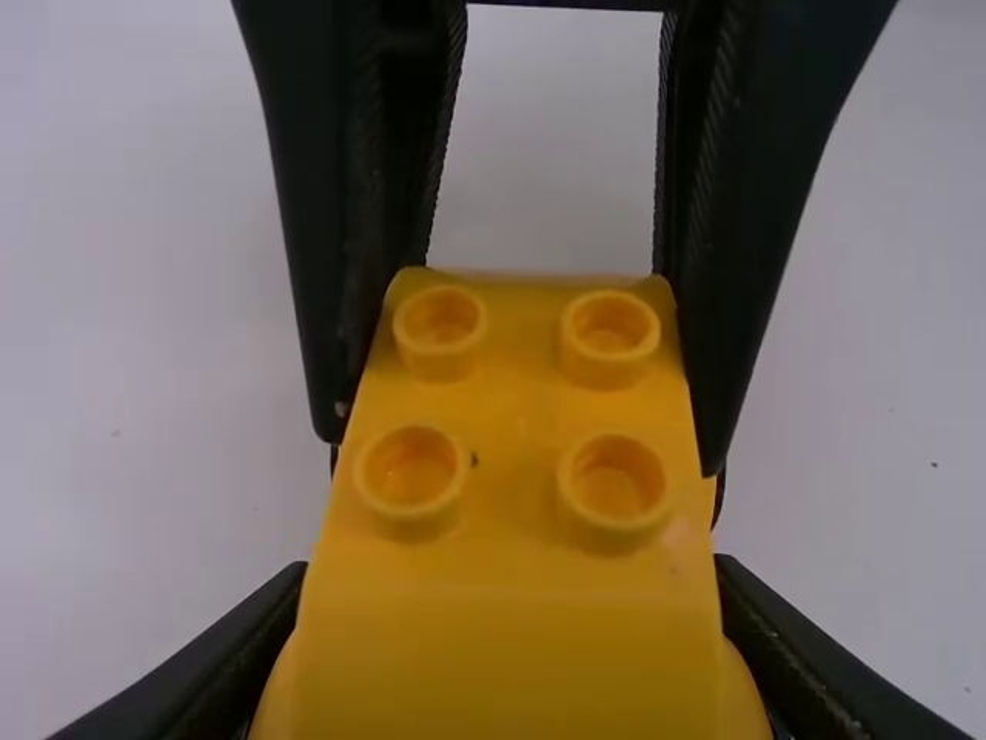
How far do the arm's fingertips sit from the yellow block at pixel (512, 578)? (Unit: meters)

My estimate: 0.046 m.

